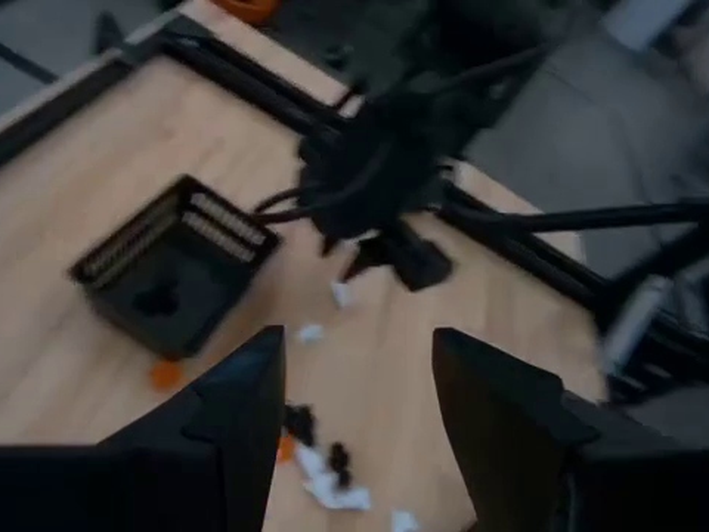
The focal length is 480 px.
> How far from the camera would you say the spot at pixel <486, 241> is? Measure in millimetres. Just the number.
729
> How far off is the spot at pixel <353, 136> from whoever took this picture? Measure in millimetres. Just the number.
307
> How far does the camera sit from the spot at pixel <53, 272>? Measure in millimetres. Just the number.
378
